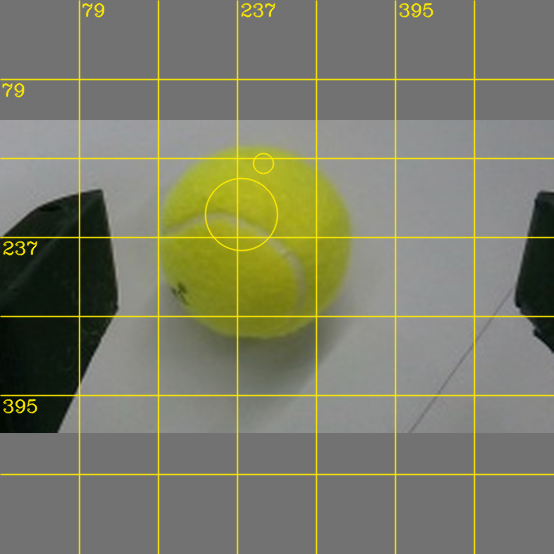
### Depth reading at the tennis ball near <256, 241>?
15.4 centimeters

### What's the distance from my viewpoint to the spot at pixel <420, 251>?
23.3 centimeters

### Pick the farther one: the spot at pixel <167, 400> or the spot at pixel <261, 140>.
the spot at pixel <261, 140>

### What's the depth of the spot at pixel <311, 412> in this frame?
18.7 centimeters

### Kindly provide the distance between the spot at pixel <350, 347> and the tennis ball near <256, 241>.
7.0 centimeters

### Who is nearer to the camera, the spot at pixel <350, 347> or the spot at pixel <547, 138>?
the spot at pixel <350, 347>

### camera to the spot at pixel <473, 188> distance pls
26.1 centimeters

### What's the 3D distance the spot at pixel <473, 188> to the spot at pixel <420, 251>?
5.5 centimeters

